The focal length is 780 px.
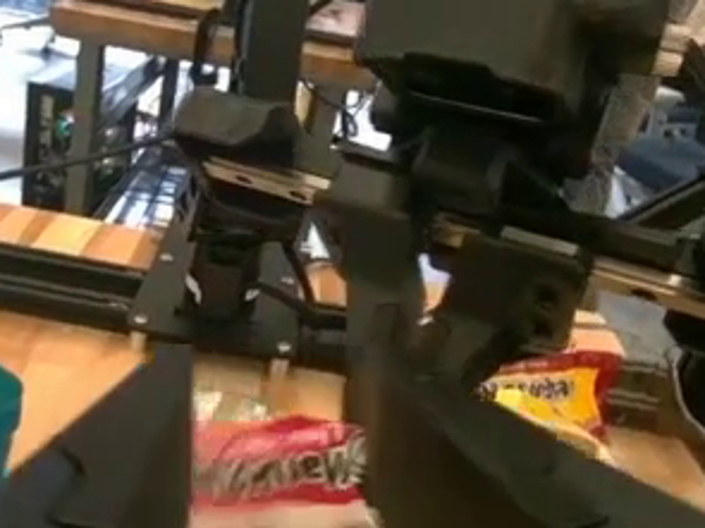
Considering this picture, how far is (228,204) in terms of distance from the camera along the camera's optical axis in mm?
277

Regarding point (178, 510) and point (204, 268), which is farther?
point (204, 268)

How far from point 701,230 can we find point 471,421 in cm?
14.6

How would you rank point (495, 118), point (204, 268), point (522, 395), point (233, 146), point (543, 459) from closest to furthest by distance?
point (543, 459) < point (495, 118) < point (233, 146) < point (522, 395) < point (204, 268)

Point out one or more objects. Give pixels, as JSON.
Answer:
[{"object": "packet", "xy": [276, 455]}]

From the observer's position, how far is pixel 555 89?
173 millimetres

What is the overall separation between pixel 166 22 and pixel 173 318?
1379 mm

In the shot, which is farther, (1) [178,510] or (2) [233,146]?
(2) [233,146]

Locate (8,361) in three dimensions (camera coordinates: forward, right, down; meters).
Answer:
(0.514, -0.241, 0.069)

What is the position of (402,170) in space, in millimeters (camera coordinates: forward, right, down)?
(222, 13, -26)

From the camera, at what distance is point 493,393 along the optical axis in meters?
0.475

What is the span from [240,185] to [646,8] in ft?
0.453

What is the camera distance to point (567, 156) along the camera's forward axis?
0.213m

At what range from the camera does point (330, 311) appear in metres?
0.639

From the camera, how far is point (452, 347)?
213 mm

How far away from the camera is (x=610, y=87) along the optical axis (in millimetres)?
196

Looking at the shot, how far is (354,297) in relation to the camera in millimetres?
220

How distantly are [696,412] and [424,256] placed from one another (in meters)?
0.456
